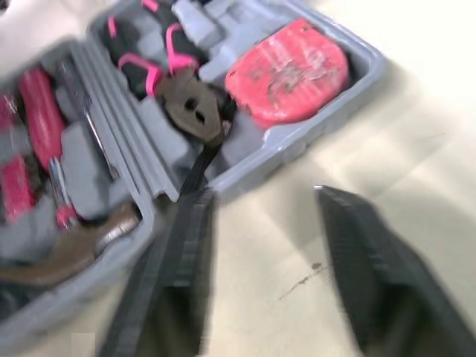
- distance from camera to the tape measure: 5.7 in
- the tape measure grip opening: 2.1 in
